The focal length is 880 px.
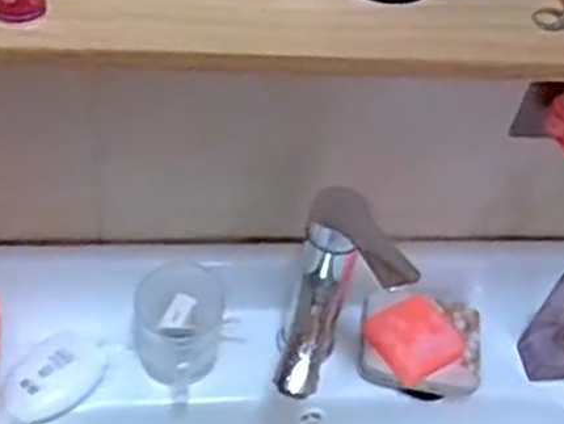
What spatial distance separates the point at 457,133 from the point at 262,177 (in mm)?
180

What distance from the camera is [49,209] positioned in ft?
2.623

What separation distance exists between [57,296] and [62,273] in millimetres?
21

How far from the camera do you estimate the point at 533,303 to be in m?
0.814

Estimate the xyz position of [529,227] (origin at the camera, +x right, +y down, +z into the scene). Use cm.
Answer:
(23.3, 1.5, 82.8)

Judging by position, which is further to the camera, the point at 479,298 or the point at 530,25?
the point at 479,298

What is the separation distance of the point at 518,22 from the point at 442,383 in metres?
0.358

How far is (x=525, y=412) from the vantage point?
832 mm

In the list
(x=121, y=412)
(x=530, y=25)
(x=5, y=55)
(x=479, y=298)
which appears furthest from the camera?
(x=479, y=298)

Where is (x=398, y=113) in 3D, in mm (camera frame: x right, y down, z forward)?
(101, -85, 761)

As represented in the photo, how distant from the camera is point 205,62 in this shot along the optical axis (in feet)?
1.684

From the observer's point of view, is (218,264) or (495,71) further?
(218,264)

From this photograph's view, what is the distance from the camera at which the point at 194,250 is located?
2.687ft

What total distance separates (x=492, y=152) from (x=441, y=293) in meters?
0.167

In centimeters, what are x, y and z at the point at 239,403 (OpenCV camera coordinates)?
(-3.7, 16.8, 78.1)

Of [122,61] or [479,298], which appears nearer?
[122,61]

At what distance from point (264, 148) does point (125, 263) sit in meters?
0.165

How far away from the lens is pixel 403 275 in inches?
24.80

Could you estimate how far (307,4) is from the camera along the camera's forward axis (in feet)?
1.759

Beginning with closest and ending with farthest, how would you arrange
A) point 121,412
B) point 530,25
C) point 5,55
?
point 5,55 < point 530,25 < point 121,412

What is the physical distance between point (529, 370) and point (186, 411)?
315 mm

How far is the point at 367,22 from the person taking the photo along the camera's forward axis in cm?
54.1

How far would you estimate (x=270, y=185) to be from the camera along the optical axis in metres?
0.807
